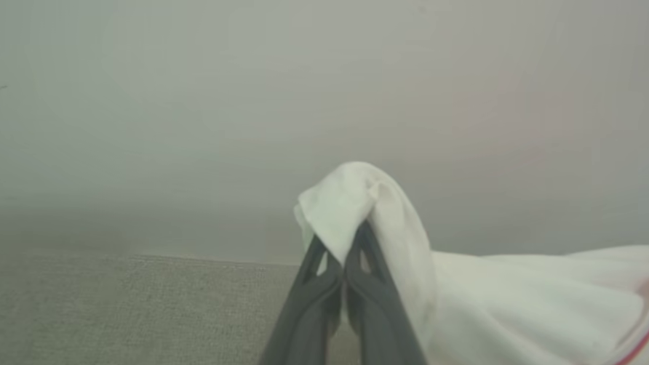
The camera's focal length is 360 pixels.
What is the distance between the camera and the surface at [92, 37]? 32.9 centimeters from the camera.
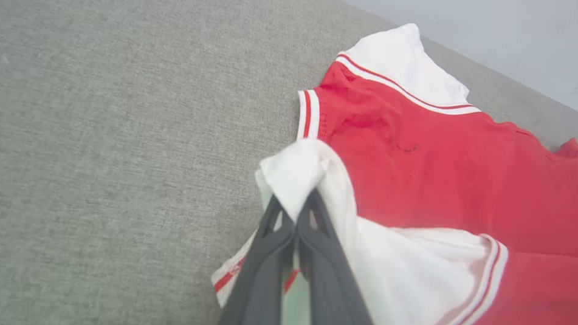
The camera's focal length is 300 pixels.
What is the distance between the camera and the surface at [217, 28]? 25.8 centimeters from the camera.
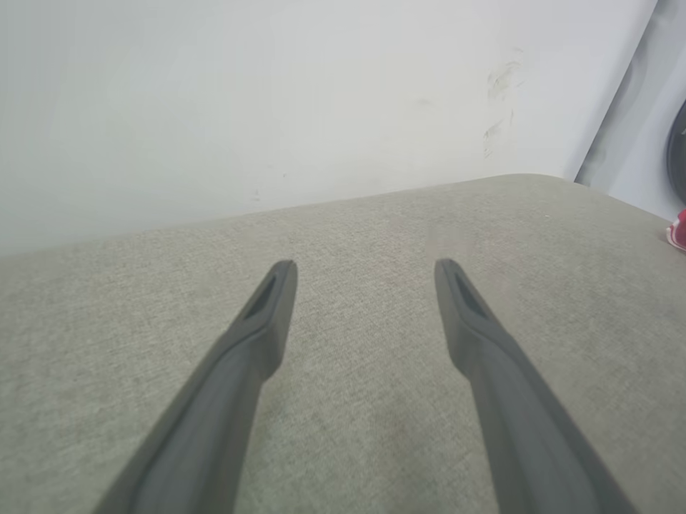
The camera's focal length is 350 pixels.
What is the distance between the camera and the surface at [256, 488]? 12.2 centimeters from the camera.
